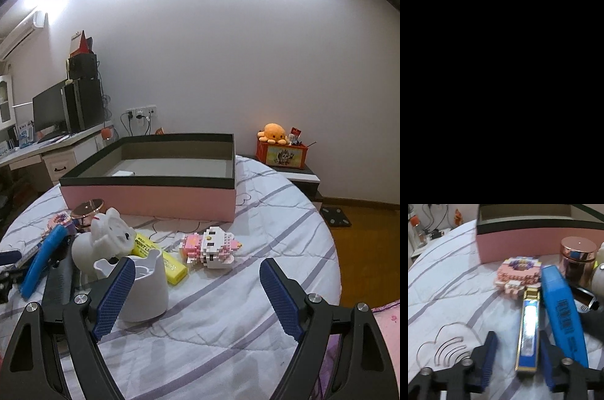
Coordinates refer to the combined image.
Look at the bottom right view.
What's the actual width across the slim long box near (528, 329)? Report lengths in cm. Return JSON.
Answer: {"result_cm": 1.5}
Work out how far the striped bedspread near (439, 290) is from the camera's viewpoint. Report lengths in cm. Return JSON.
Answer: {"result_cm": 16.1}
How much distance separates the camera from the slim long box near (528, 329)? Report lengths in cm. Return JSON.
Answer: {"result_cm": 11.0}
